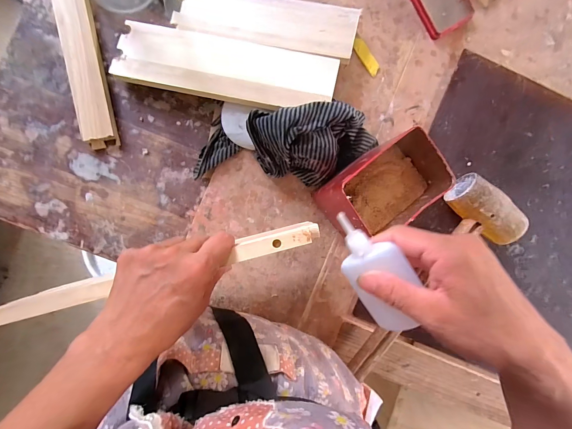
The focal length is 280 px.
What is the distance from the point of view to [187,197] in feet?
1.473

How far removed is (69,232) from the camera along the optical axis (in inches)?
17.09

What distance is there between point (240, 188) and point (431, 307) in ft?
1.033

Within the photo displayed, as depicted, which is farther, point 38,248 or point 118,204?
point 38,248

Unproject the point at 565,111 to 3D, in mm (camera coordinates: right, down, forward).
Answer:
(440, -161, 446)

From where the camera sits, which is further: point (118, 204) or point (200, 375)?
point (118, 204)

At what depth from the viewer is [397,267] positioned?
8.40 inches

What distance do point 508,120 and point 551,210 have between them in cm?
16.4

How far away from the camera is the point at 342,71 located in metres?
0.434

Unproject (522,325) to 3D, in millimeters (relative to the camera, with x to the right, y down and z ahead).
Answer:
(145, 68, 173)

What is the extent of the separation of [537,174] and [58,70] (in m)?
0.765

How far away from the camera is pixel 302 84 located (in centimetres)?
41.2

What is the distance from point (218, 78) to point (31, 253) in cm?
113.1

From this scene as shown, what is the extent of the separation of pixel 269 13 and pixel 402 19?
0.207 m

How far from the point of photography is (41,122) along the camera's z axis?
0.432 m

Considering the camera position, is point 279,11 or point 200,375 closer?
point 200,375

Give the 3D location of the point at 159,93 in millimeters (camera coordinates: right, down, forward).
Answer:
(-198, -190, 444)

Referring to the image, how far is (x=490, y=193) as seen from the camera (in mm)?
390

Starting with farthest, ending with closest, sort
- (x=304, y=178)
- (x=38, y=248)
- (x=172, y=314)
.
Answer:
1. (x=38, y=248)
2. (x=304, y=178)
3. (x=172, y=314)

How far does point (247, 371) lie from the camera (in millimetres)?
289

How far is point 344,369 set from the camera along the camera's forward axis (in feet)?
1.286

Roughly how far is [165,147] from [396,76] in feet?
1.246

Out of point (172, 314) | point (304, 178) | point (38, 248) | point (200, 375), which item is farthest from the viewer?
point (38, 248)
